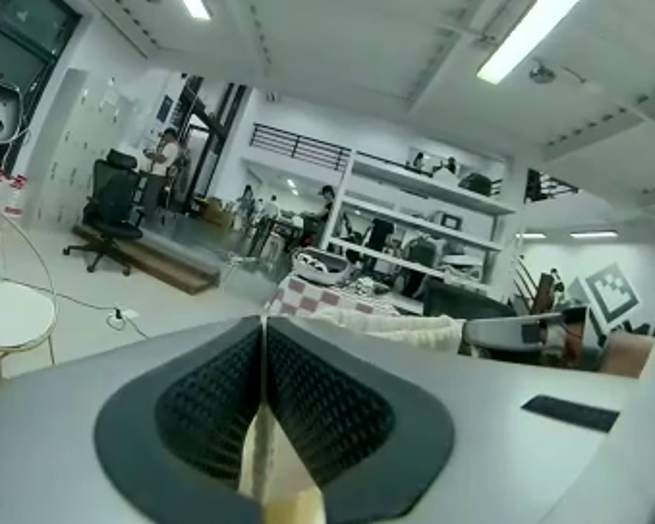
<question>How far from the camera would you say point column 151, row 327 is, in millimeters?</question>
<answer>1895 mm</answer>
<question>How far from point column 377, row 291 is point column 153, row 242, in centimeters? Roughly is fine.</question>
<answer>291 cm</answer>
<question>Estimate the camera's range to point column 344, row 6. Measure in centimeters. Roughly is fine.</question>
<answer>192 cm</answer>
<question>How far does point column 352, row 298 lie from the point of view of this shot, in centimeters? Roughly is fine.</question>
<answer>157 cm</answer>
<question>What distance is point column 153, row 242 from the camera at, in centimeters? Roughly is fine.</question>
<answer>332 cm</answer>
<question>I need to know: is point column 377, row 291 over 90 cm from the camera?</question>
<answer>yes</answer>
